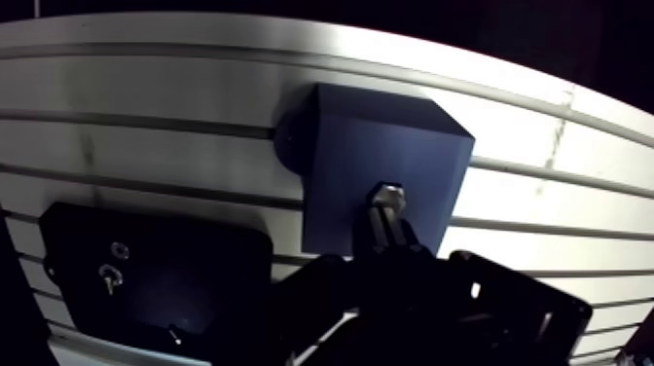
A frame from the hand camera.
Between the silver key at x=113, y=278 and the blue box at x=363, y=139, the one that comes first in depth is the blue box.
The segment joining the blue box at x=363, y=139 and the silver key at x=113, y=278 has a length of 25.3 cm.
